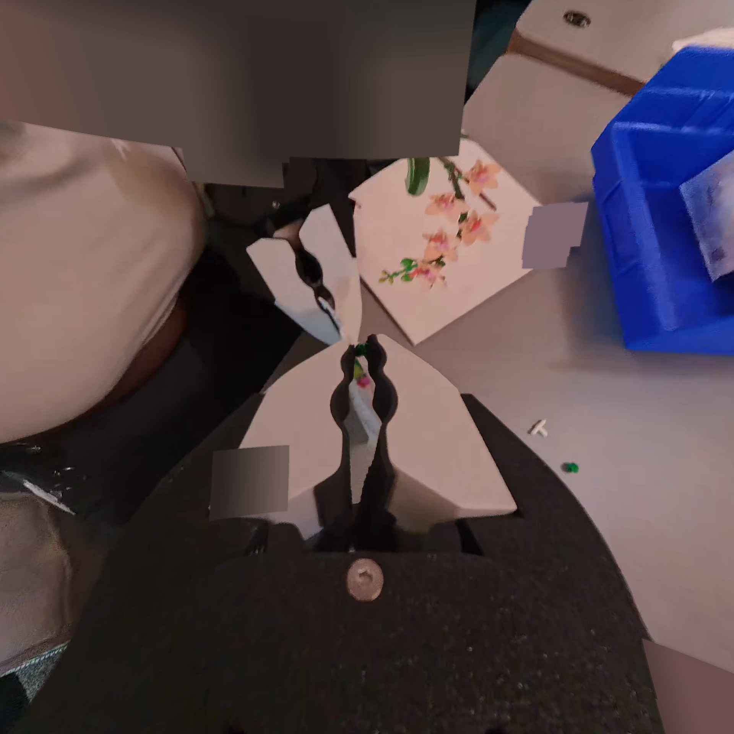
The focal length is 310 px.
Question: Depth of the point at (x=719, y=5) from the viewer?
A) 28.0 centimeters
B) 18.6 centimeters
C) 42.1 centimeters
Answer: C)

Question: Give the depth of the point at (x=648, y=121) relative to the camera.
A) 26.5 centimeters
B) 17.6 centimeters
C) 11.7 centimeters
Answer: A)

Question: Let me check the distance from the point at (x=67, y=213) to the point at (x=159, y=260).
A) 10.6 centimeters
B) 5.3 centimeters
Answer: B)

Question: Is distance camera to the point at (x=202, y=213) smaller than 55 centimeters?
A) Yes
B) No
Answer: A)

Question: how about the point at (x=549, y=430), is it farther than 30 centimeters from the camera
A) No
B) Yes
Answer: A)

